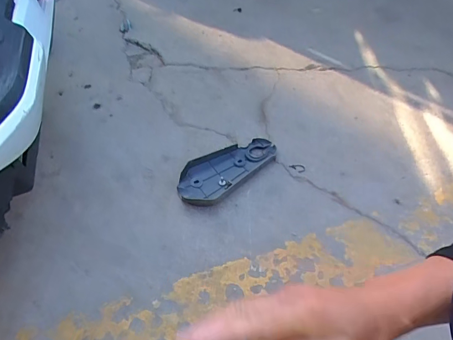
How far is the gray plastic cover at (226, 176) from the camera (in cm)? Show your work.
Opposite edges: (177, 191), (276, 155)
True size: about 24.2 cm
Size in pixels = sqrt((276 - 177)^2 + (191 - 155)^2) = 105 px
Focal length: about 360 px
Distance from the camera = focal length * true size / size in pixels = 360 * 24.2 / 105 = 83.0 cm
